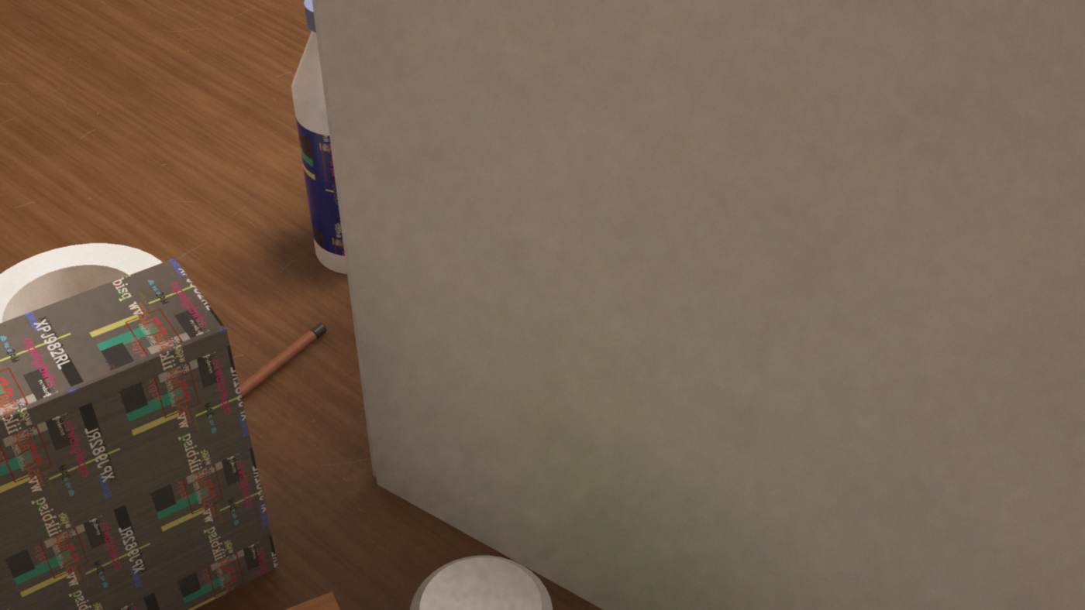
1. What is the depth value of the pen near (281, 359) in inches?
29.6
2. What's the straight distance from the spot at pixel (222, 165) over to the spot at pixel (583, 498) in inches?
17.6
3. Where along the depth axis is the spot at pixel (1076, 247), counting from the camera in inches?
14.6
4. please estimate depth for the spot at pixel (699, 505)
Use inches.
21.3
5. What's the distance to the spot at pixel (583, 498) from the camera position in inches?
23.1
6. From this vantage point, how far off is the spot at pixel (75, 567) in inches?
22.3
7. The spot at pixel (107, 558) is how far from the camera in inches?
22.6
8. Give the depth of the spot at pixel (222, 165) relative to the camera. Use inches.
35.8
